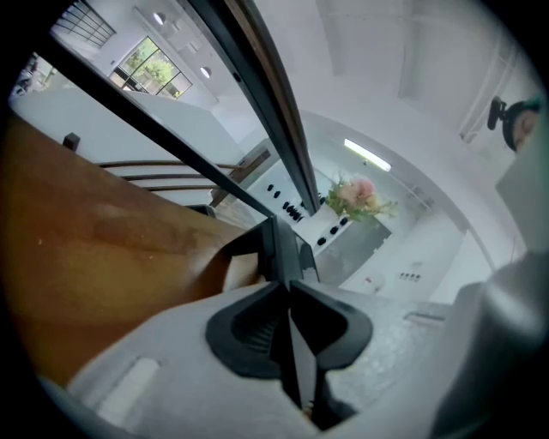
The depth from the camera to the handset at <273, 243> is 0.13 metres.
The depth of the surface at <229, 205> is 2.86 metres.
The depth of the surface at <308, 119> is 1.97 metres.
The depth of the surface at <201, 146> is 1.37 metres.
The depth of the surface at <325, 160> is 3.52 metres.
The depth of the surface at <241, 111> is 2.82 metres.
